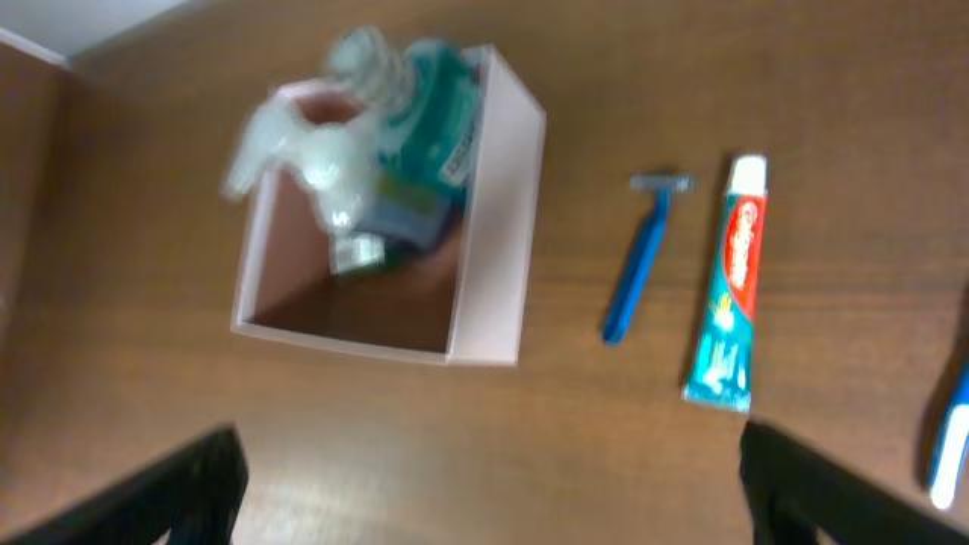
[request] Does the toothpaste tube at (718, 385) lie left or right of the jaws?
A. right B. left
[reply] A
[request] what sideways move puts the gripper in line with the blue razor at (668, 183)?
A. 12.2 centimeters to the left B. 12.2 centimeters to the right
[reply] B
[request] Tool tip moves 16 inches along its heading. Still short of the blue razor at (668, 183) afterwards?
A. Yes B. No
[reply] B
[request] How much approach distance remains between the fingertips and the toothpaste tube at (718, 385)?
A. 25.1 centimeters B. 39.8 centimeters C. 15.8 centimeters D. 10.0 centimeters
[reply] C
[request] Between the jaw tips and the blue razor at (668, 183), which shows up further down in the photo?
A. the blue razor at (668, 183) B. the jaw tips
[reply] B
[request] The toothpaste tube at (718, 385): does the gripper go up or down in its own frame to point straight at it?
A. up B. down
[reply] B
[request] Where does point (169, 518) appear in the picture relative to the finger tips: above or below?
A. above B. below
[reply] B
